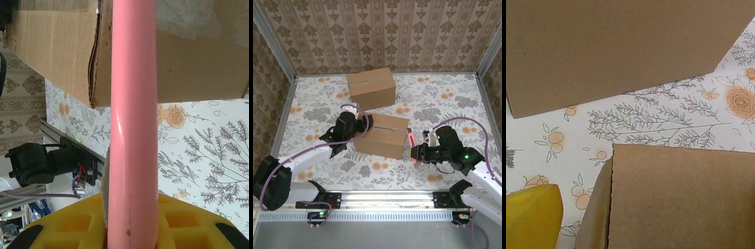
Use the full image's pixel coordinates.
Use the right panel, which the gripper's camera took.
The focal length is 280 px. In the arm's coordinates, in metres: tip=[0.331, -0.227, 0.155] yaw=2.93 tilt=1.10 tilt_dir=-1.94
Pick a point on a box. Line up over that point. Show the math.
Box: at (693, 208)
Where the gripper would land: (664, 195)
Gap right in the image: about 0.007 m
Gap up in the image: about -0.006 m
Image right, in the arm's axes = (cos(yaw), sin(yaw)) = (cos(2.93), sin(2.93)) = (-0.978, 0.210)
Image up, in the arm's axes = (-sin(yaw), cos(yaw)) = (-0.210, -0.978)
Move = gap right * image right + gap up * image up = 0.007 * (-0.978, 0.210) + (-0.006) * (-0.210, -0.978) = (-0.006, 0.007) m
Target = tip + move = (0.331, -0.227) + (-0.006, 0.007) = (0.325, -0.220) m
Distance to move = sqrt((-0.006)^2 + 0.007^2) = 0.009 m
Already lined up (within 0.02 m)? 0.009 < 0.02, so yes
